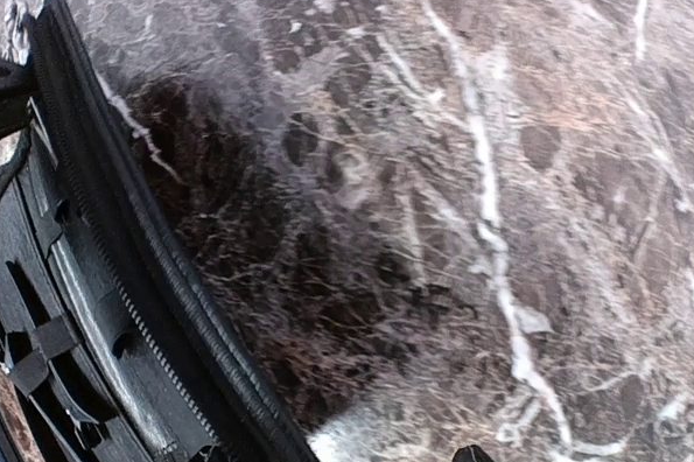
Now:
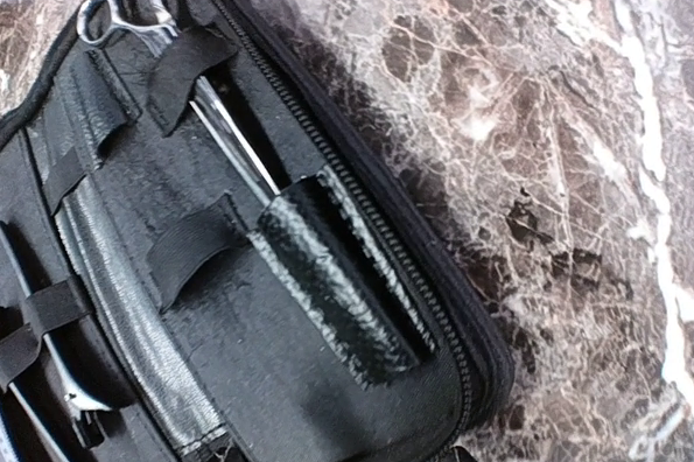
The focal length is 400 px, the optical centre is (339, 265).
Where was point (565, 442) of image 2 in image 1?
[440, 429]
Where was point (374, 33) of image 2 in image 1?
[276, 127]
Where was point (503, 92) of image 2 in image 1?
[369, 171]
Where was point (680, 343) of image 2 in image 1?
[525, 349]
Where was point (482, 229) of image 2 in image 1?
[356, 274]
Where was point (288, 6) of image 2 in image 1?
[214, 103]
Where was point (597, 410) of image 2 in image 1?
[462, 403]
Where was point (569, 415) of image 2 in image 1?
[440, 408]
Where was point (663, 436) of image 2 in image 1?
[524, 423]
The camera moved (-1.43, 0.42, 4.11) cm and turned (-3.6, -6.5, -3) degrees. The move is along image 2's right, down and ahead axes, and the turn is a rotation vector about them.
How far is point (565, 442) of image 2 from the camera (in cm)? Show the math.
Match in image 1: (440, 429)
Lens distortion: too large to triangulate
Depth ~ 9.3 cm
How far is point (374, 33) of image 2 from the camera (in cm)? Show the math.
Match in image 1: (276, 127)
Lens distortion: too large to triangulate
Depth ~ 9.9 cm
